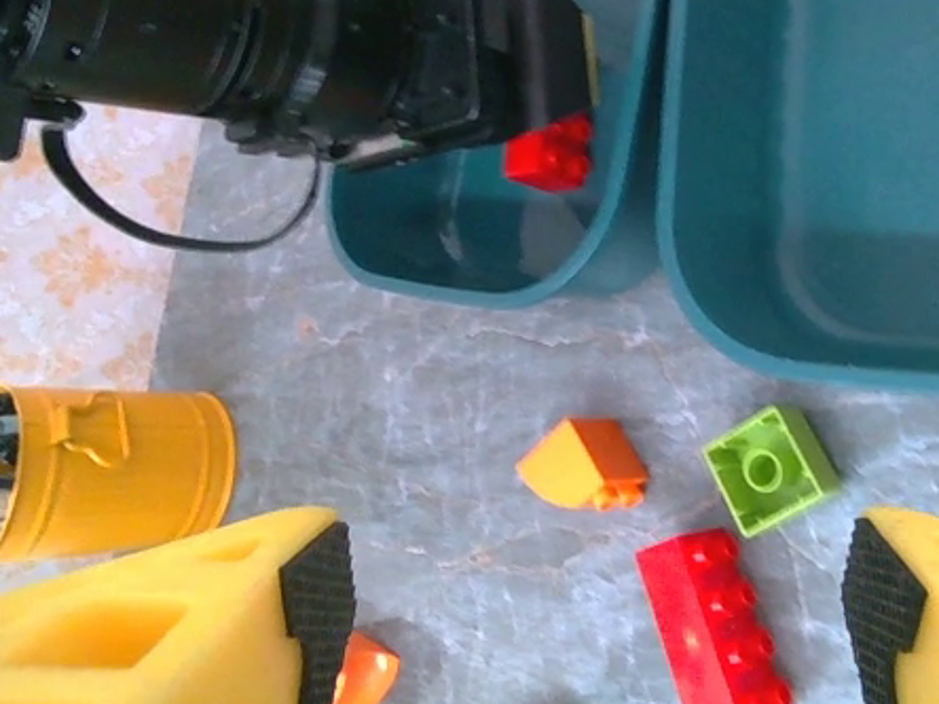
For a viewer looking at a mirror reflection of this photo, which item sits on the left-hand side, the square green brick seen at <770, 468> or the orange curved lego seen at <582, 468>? the square green brick
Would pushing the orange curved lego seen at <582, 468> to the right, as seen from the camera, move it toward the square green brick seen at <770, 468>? yes
